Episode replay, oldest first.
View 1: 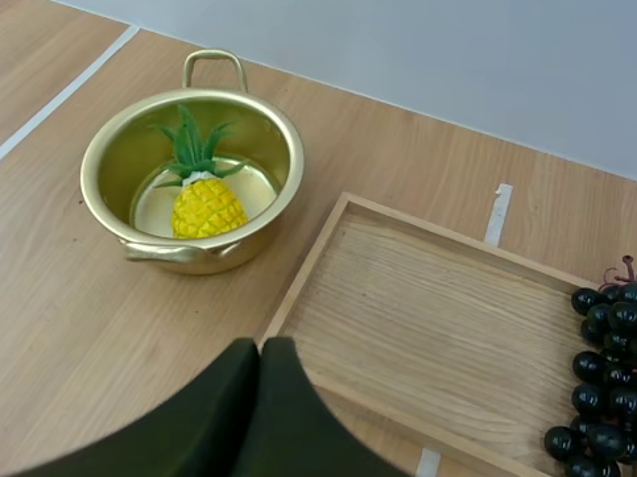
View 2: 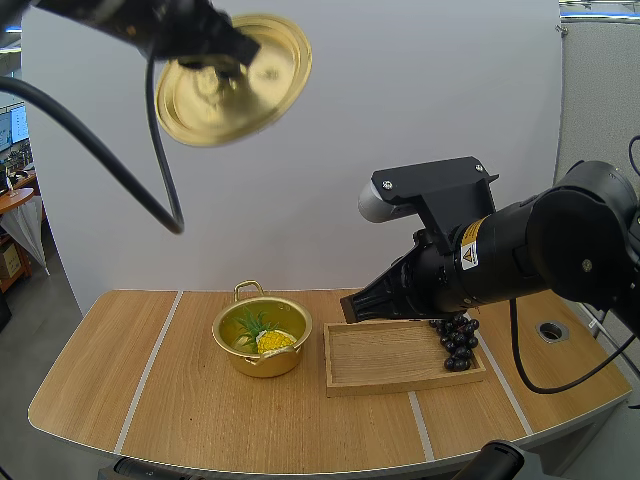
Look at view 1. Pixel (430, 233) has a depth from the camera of 0.415 meters.
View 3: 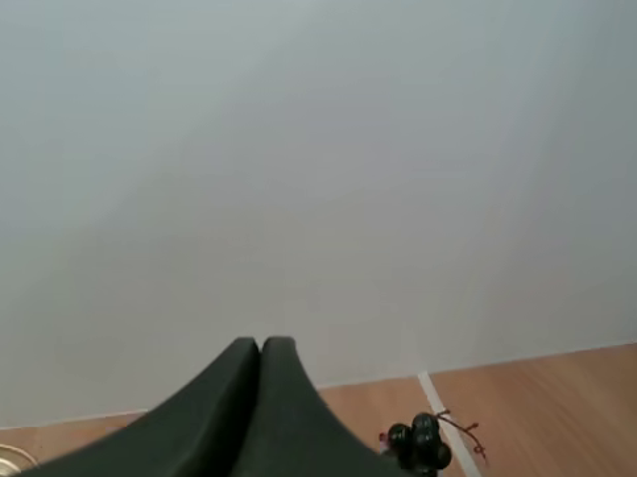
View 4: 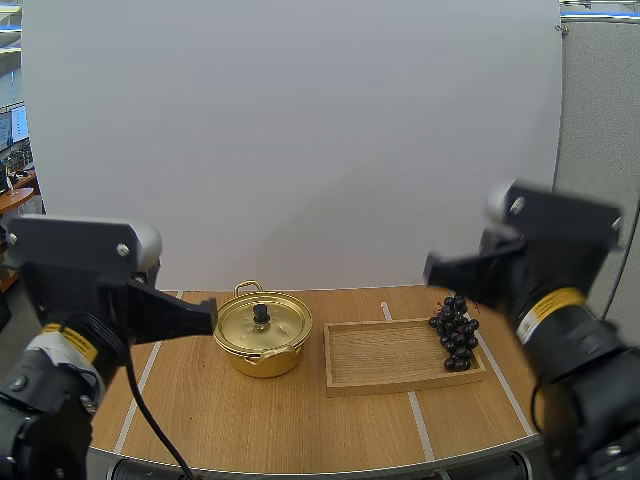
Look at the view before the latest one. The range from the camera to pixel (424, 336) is 0.551 meters.
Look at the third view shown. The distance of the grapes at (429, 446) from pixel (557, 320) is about 0.273 meters.
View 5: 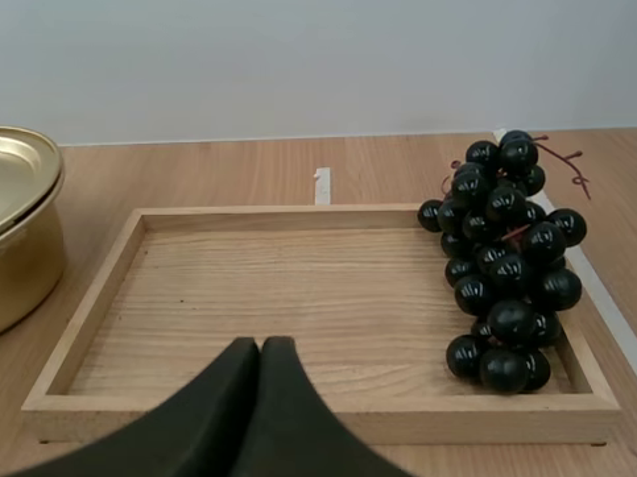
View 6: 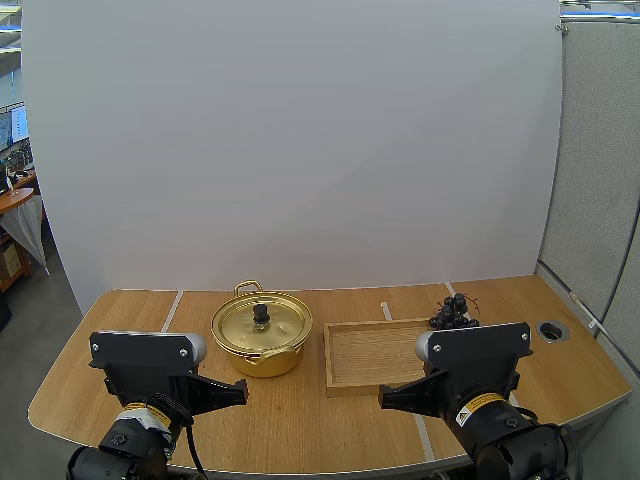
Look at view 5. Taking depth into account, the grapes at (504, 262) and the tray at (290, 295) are 0.121 meters apart.
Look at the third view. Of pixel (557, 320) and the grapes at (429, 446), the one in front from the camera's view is the grapes at (429, 446).
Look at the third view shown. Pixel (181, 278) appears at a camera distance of 0.501 meters.
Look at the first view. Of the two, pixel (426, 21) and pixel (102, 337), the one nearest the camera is pixel (102, 337).
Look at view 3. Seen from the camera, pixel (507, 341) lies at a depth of 0.563 meters.
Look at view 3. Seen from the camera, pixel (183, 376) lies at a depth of 0.539 meters.
